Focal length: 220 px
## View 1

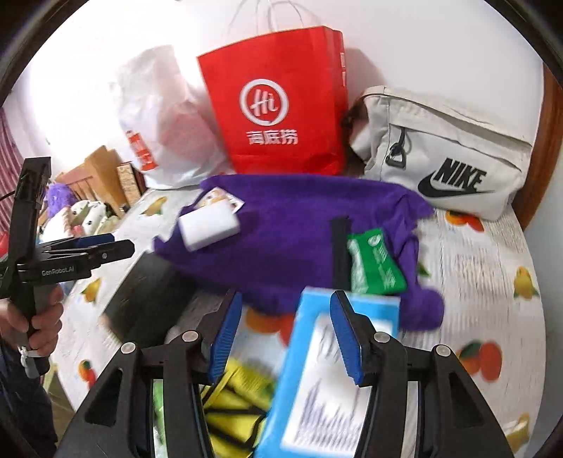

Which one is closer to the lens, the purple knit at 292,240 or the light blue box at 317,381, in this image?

The light blue box

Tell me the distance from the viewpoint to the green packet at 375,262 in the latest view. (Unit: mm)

233 mm

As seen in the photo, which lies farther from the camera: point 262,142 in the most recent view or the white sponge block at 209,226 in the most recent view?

Point 262,142 in the most recent view

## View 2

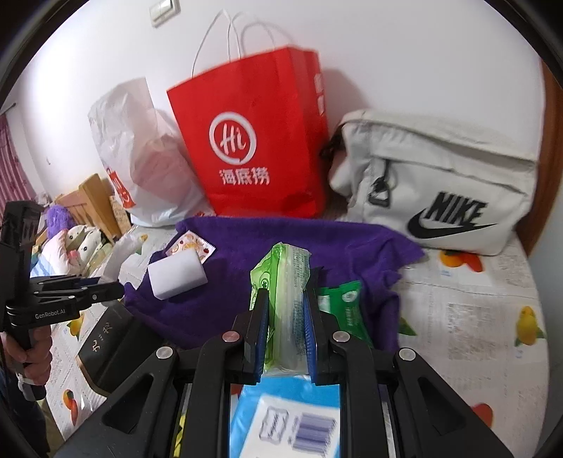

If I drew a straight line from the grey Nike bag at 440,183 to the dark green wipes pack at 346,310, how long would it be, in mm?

192 mm

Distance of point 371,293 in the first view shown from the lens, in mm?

196 mm

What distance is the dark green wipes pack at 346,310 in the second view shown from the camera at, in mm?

217 mm

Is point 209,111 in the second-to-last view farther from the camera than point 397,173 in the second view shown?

Yes

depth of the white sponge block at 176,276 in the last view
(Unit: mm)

263 mm

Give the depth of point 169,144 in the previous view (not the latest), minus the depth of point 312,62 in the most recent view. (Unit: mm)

108 mm

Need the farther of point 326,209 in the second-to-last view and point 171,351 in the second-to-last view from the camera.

Point 326,209 in the second-to-last view

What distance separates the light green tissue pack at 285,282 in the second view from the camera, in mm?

113 mm

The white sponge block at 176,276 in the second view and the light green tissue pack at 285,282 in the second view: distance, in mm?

213 mm

